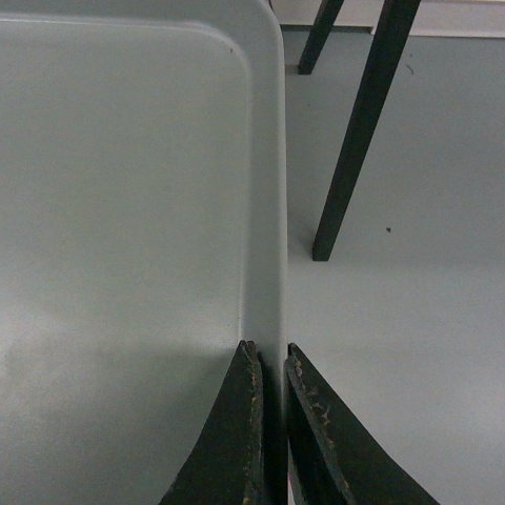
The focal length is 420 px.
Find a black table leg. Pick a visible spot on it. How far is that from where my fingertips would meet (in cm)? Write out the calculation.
Where the fingertips would meet: at (262, 355), depth ≈ 10.1 cm
Black table leg: at (397, 18), depth ≈ 54.2 cm
Ahead = object depth - fingertip depth = 54.2 - 10.1 = 44.1 cm
Right of the fingertips ≈ 21.3 cm
Down from the fingertips ≈ -33.4 cm
Straight-line distance = √(ahead² + right² + down²) = √(44.1² + 21.3² + (-33.4)²) = 59.3 cm
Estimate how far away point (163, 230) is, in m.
0.120
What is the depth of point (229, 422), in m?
0.071
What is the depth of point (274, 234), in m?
0.105
